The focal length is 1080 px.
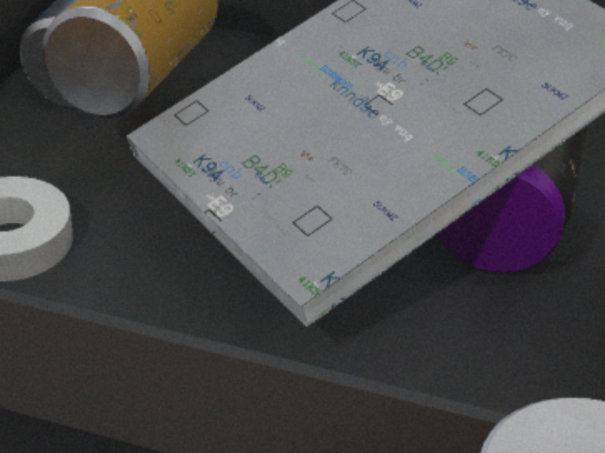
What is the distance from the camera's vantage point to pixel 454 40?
2.000ft

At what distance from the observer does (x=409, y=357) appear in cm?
55.6

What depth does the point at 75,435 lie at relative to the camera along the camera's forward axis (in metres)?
0.507

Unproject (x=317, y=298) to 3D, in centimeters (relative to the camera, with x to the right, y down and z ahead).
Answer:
(0.7, 3.5, 51.6)

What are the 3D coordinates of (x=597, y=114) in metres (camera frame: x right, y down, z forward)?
(0.154, -0.059, 0.577)

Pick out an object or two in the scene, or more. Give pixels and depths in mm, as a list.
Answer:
- book [390, 117]: 579 mm

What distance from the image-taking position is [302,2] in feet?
2.591

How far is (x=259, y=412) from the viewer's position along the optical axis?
465 millimetres

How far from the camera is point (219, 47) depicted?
0.798 m

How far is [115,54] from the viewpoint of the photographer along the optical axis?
0.600m

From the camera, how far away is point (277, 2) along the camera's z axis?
31.31 inches

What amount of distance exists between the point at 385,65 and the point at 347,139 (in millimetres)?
58
